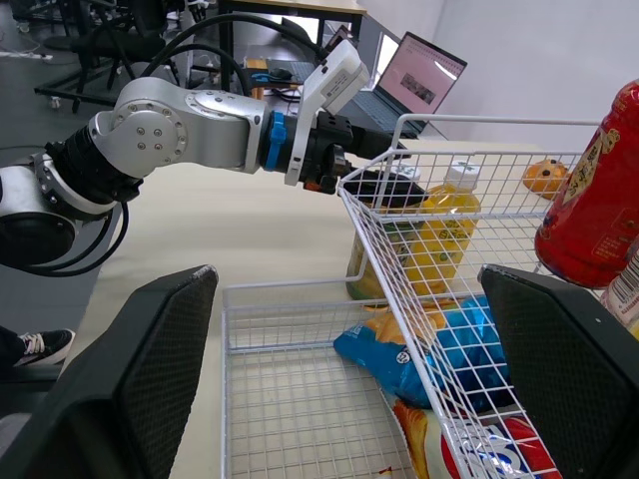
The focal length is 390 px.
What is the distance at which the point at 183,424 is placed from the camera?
0.256 feet

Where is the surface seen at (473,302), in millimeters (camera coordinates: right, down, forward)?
(112, 46, 288)

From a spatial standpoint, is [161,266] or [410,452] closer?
[410,452]

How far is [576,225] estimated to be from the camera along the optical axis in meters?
0.232

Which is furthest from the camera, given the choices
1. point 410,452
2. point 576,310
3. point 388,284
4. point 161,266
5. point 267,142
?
point 161,266

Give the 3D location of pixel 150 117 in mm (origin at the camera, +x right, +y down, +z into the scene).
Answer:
(-124, -89, 281)

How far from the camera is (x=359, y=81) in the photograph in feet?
0.947

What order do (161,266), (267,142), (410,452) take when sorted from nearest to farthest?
1. (410,452)
2. (267,142)
3. (161,266)

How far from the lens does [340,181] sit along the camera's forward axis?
256 mm

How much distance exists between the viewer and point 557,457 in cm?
7.3

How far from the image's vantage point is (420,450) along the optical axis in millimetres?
242

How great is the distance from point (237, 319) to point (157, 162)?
0.526ft

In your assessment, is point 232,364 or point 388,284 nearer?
point 388,284

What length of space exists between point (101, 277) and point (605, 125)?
1.425 feet

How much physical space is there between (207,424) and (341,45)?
30.7 centimetres

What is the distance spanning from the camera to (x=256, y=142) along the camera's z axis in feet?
1.014

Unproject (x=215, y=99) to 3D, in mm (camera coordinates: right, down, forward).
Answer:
(-84, -111, 307)

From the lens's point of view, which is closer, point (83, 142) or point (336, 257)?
point (83, 142)

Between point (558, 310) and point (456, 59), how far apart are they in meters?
1.138

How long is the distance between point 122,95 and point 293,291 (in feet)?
0.767

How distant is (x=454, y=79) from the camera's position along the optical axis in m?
1.041

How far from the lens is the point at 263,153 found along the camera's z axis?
322mm

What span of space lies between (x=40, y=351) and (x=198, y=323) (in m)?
1.241
